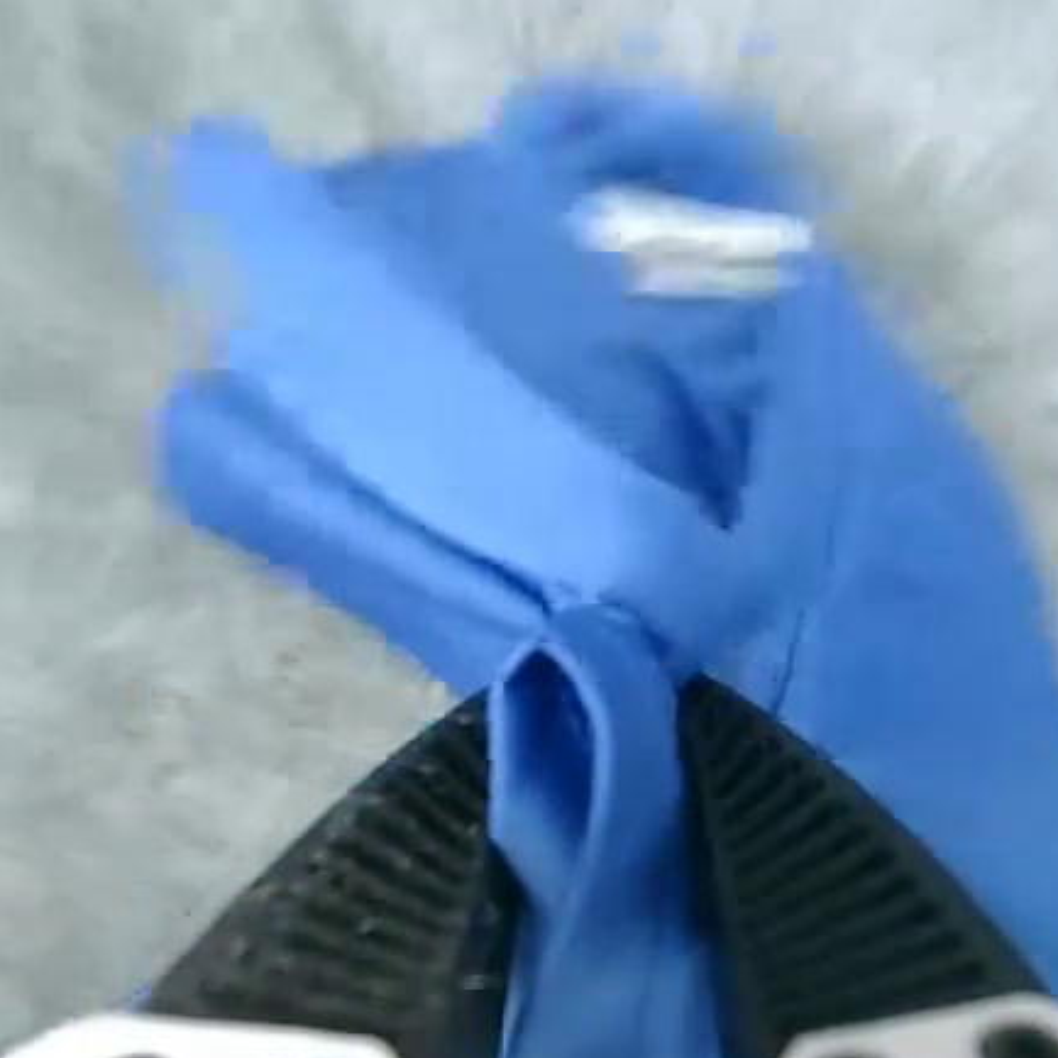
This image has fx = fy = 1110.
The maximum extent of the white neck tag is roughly 3 cm.
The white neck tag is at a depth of 16 cm.
